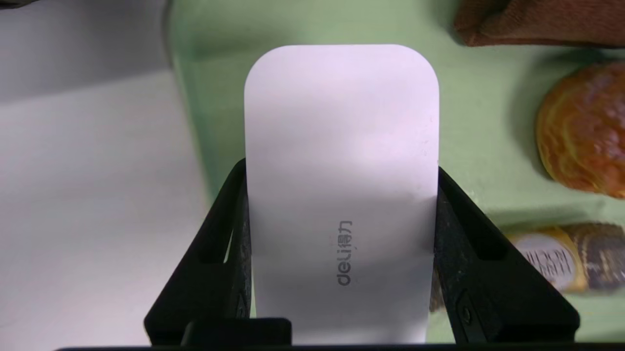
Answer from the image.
Length of the straight line joining the spot at pixel (553,265) and the white case at pixel (342,146), in inches? Round it. Answer in JSON.
=> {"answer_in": 6}
With the spot at pixel (510,272) as zero, what's the depth of the white case at pixel (342,146), in inches? Round it. Answer in JSON.
=> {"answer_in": 1}
Say the depth of the spot at pixel (566,141). Measure in inches. Round it. Answer in JSON.
=> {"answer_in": 6}
Does the spot at pixel (378,181) appear closer to the camera than the spot at pixel (114,248) in this picture? Answer in JSON.
=> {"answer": true}
Tell me how far into the scene the spot at pixel (179,84) sits, measured from the camera. Measure in inches. Round it. Answer in JSON.
=> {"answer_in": 7}
I want to know how far the spot at pixel (44,114) is from the camera. Measure in inches. Round it. Answer in JSON.
=> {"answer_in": 7}
Tell me how far it is between the spot at pixel (378,181) and the spot at pixel (510,272). Measure in inches. Round it. Answer in JSON.
=> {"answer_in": 2}
I want to know how far the spot at pixel (553,265) is from the camera. Measure in inches. Round it. Answer in JSON.
=> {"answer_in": 6}
